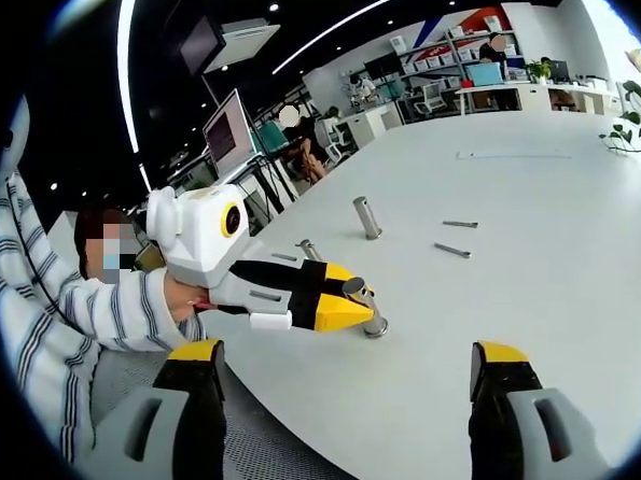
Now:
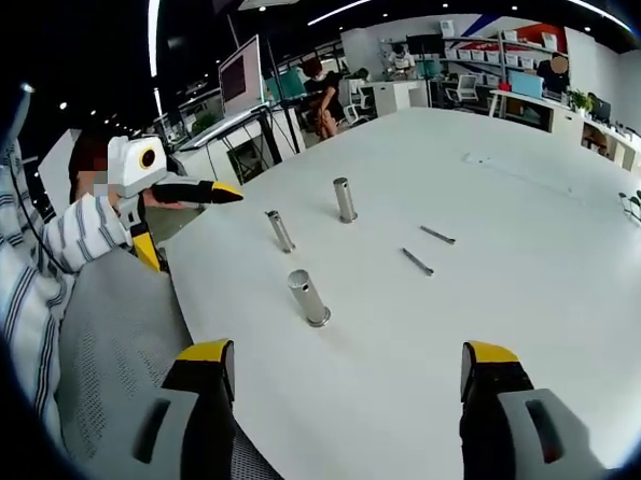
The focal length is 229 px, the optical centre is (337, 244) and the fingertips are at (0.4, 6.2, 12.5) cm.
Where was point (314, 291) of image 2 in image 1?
[371, 300]
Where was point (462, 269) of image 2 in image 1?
[493, 244]
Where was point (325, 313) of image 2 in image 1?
[383, 323]
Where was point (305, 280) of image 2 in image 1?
[362, 285]
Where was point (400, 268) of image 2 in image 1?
[439, 260]
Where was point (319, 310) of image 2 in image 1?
[377, 321]
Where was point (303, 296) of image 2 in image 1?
[363, 301]
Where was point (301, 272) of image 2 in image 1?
[356, 279]
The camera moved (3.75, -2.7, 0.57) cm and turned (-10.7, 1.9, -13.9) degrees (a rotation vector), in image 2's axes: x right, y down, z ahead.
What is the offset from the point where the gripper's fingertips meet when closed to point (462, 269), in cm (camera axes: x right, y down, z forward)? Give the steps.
In image 1: (493, 244)
Lens distortion: too large to triangulate
Estimated depth ≈ 22.5 cm
Right of the camera ≈ 13.8 cm
Down from the camera ≈ 2.8 cm
Offset = (right, down, depth) − fingertips = (13.8, 2.8, 22.5) − (0.4, 6.2, 12.5) = (13.4, -3.4, 10.0) cm
Is that point where the fingertips would close? no
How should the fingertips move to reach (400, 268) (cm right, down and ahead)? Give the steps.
In image 1: (439, 260)
Lens distortion: too large to triangulate
Estimated depth ≈ 24.8 cm
Right of the camera ≈ 7.1 cm
Down from the camera ≈ 2.7 cm
Offset = (right, down, depth) − fingertips = (7.1, 2.7, 24.8) − (0.4, 6.2, 12.5) = (6.7, -3.5, 12.3) cm
Is that point where the fingertips would close? no
